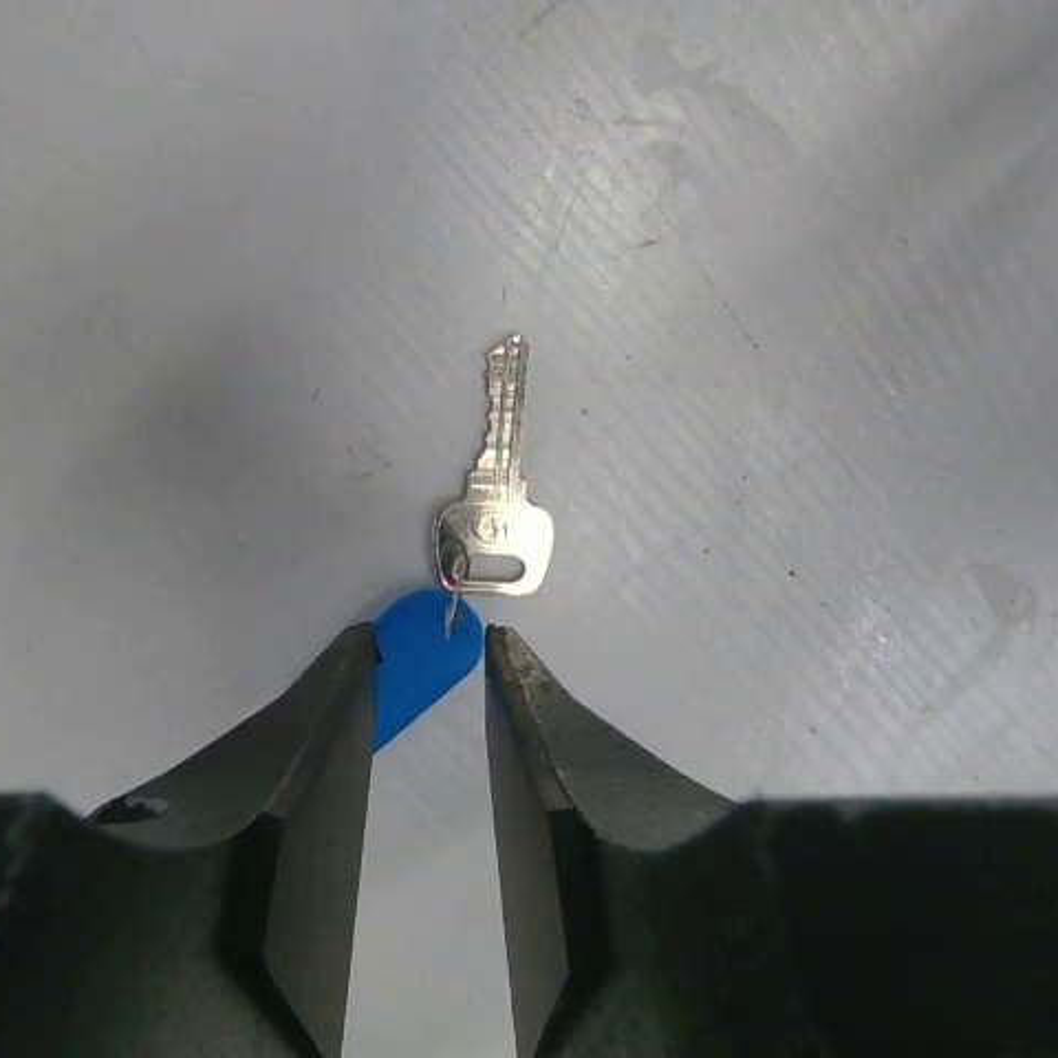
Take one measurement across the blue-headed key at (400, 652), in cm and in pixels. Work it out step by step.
Physical span ≈ 2.1 cm
Endpoints: (374, 622), (440, 699)
Span in the image = sqrt((440 - 374)^2 + (699 - 622)^2) = 101 px
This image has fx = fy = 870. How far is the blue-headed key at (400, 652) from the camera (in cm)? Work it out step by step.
Depth = focal length * physical span / span in the image = 870 * 2.1 / 101 = 18.1 cm
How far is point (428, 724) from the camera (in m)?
0.187
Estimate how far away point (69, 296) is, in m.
0.158
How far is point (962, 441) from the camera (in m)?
0.172
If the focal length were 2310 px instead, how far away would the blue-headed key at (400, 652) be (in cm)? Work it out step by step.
Depth = focal length * physical span / span in the image = 2310 * 2.1 / 101 = 48.0 cm
